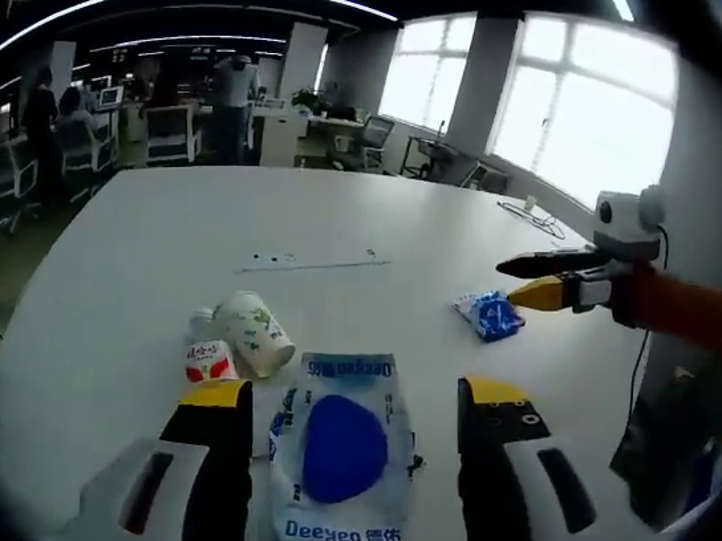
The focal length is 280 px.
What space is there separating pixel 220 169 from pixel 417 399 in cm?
88.7

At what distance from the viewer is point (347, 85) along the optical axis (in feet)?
16.218

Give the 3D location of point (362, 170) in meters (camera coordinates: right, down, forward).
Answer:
(0.023, -1.047, 2.798)

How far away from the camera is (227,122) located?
209.7 centimetres

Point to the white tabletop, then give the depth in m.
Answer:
[361,210], 0.751 m

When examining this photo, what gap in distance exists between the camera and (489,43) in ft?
6.706

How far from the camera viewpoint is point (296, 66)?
4428 mm

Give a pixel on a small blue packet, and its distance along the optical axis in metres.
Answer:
[491, 314], 0.448 metres

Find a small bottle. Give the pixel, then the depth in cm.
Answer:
(206, 358), 22.5 cm

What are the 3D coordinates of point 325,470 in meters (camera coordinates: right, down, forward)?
(-0.029, 0.170, 0.192)

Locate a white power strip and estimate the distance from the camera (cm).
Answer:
[312,260], 49.7 cm

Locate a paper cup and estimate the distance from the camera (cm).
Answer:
[254, 332], 26.7 cm

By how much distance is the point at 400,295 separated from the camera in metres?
0.473

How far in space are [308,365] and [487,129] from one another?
9.656ft

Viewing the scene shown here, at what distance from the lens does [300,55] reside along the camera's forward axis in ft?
14.079

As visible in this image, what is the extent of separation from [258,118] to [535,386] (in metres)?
3.159

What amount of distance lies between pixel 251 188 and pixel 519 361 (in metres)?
0.750

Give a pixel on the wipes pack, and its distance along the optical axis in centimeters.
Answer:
(339, 450), 21.0 centimeters

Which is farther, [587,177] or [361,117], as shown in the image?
[361,117]

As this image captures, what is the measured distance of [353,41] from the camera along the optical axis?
177.99 inches

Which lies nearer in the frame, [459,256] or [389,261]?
[389,261]

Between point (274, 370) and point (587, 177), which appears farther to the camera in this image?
point (587, 177)

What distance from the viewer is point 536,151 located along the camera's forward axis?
202.0cm
